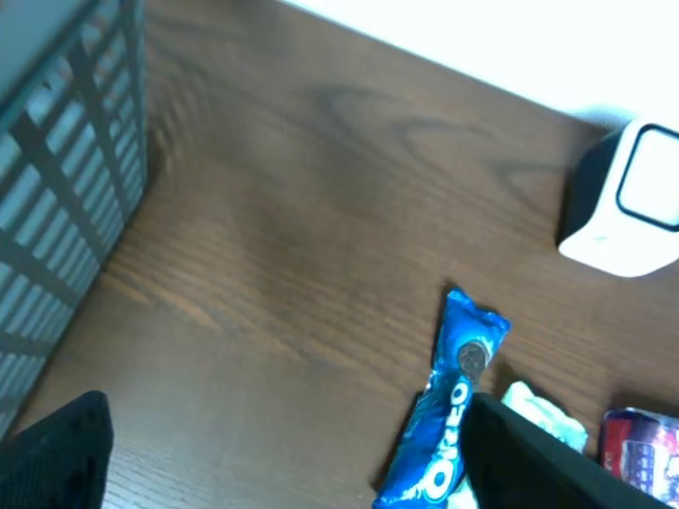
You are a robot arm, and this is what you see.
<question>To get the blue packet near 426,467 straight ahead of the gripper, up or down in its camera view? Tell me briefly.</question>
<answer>Down, toward the blue packet near 426,467.</answer>
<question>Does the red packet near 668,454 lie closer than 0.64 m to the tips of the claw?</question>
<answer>yep</answer>
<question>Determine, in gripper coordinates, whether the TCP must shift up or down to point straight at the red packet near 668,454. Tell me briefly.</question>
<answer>Move down.</answer>
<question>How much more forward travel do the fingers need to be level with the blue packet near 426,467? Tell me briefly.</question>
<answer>0.161 m more.</answer>
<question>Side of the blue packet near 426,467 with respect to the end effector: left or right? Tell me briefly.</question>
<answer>Right!</answer>
